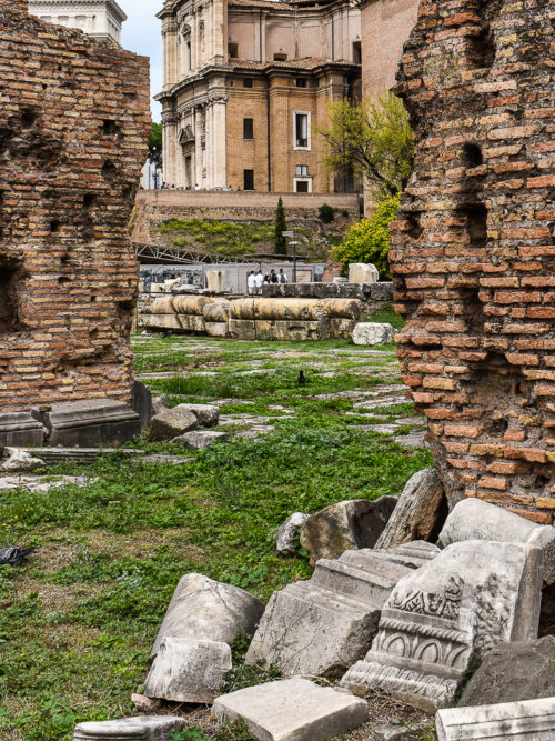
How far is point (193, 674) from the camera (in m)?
3.850
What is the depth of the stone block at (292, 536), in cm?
560.5
